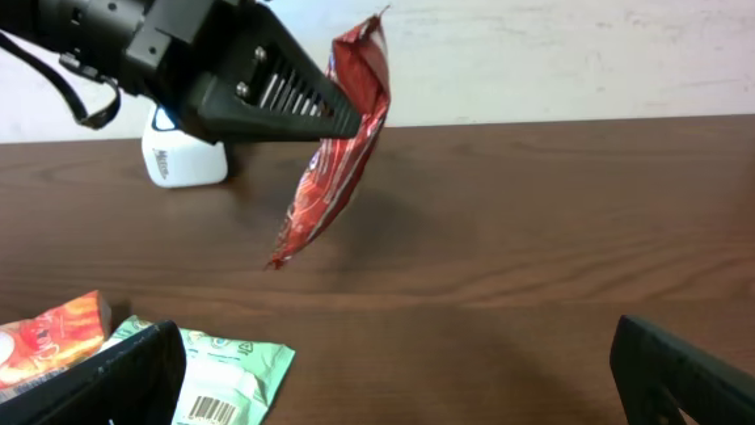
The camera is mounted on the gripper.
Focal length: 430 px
How far is the teal packet at column 236, row 369 in front of your fingers, counting only the gripper's forward direction?

About 4.6 in.

Which direction and how far sideways to align the fingertips with the orange packet at column 30, row 349?

Left: 9.1 in.

How much reach is still needed along the approach axis to get level with the orange packet at column 30, row 349?

About 5.2 in.

In tool terms, how much left/right and up/down until the tool tip points at the teal packet at column 236, row 369?

Left: 3.7 in, down: 4.9 in.

